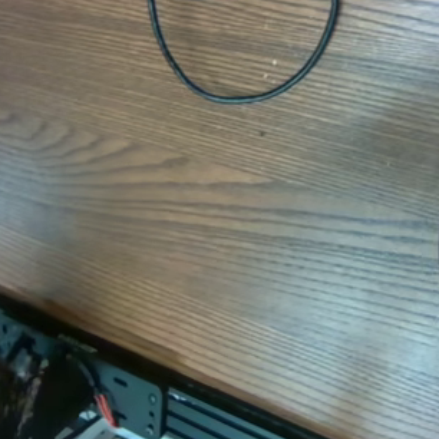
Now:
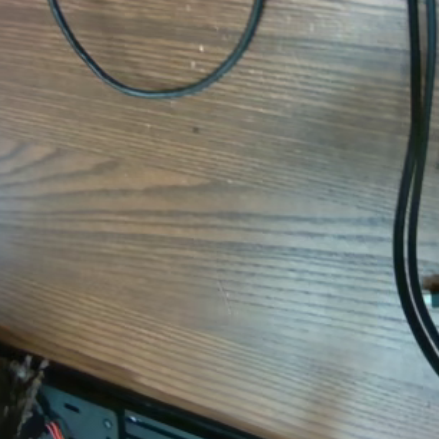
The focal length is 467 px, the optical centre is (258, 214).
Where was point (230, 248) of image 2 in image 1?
[282, 242]
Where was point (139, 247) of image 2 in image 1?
[199, 237]
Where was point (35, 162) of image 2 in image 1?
[111, 155]
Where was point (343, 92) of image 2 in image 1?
[399, 107]
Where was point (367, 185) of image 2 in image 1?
[414, 192]
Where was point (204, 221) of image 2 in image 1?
[261, 216]
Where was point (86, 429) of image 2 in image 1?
[132, 403]
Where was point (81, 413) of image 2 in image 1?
[128, 388]
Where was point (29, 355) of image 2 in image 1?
[82, 332]
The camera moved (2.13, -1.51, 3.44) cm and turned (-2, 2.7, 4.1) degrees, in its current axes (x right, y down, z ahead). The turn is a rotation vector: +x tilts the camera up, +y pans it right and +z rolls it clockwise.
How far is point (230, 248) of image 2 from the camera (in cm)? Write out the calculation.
Same point in image 1: (282, 242)
Lens distortion: small
With the camera's turn undone = (282, 242) rotated by (2, -2.7, -4.1) degrees = (261, 225)
Disparity in x = 261 − 230 = 31 px
Pixels from centre = 261 − 258 = 3 px
Depth = (focal length × move right − pixels from centre × move ahead) ÷ disparity = (467 × 2.13 − 3 × 3.44) ÷ 31 = (994.71 − 10.32) ÷ 31 = 984.39 ÷ 31 = 31.8 cm
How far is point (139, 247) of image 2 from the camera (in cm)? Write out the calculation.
Same point in image 1: (199, 237)
Lens distortion: small
With the camera's turn undone = (199, 237) rotated by (2, -2.7, -4.1) degrees = (178, 226)
Disparity in x = 178 − 139 = 39 px
Pixels from centre = 178 − 258 = -80 px
Depth = (focal length × move right − pixels from centre × move ahead) ÷ disparity = (467 × 2.13 − (-80) × 3.44) ÷ 39 = (994.71 − (-275.2)) ÷ 39 = 1269.91 ÷ 39 = 32.6 cm
